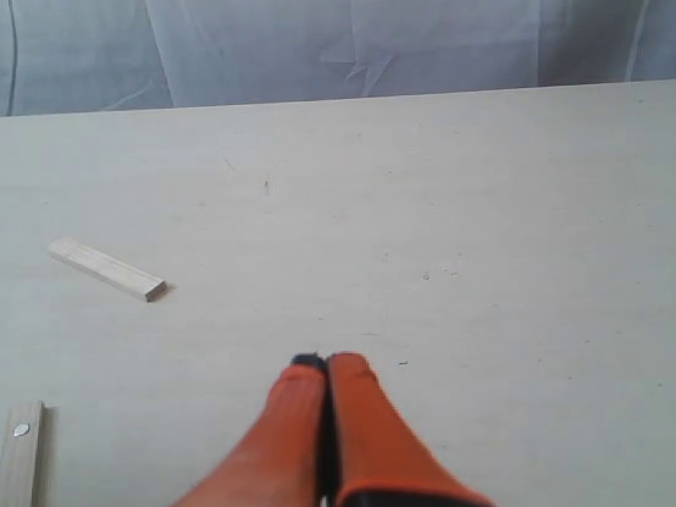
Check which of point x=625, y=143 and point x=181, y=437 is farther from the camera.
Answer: point x=625, y=143
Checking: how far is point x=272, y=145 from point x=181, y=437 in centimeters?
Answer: 33.9
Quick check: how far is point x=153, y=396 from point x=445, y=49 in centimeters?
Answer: 55.8
